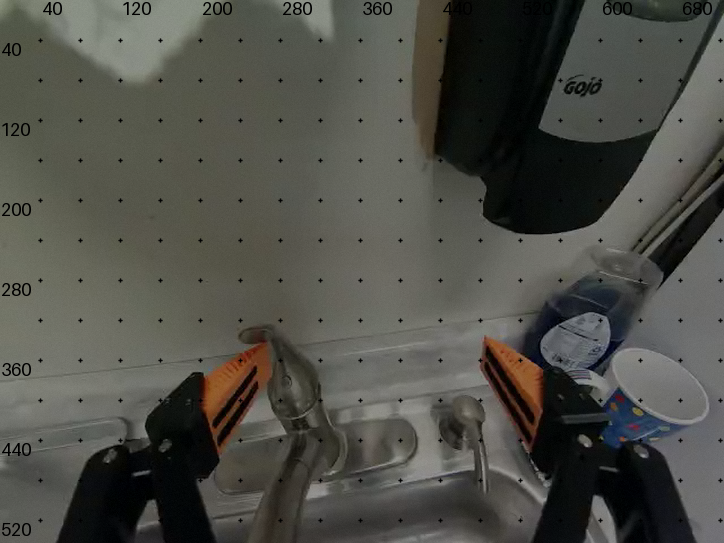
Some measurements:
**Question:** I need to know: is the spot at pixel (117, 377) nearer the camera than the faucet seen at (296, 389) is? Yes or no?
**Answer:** No

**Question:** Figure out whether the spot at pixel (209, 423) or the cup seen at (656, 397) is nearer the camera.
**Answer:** spot at pixel (209, 423)

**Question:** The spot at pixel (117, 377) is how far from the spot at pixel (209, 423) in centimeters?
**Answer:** 34.4

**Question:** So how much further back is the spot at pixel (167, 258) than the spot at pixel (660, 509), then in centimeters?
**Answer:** 17.6

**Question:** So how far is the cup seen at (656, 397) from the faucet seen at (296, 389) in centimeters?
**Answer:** 36.0

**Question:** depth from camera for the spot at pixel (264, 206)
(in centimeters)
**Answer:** 23.9

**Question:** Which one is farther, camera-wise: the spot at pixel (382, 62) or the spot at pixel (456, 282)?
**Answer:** spot at pixel (456, 282)

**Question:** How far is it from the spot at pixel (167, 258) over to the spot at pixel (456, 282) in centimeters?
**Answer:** 31.5

